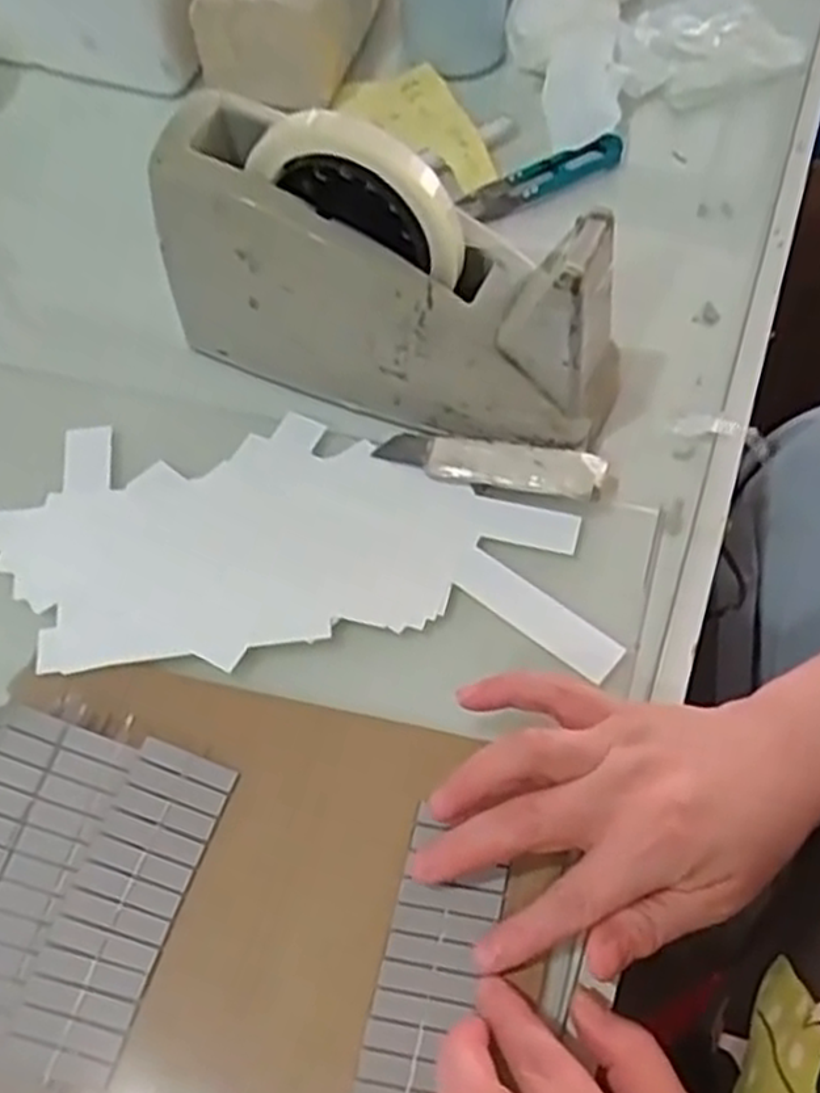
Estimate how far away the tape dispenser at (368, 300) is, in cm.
44.2
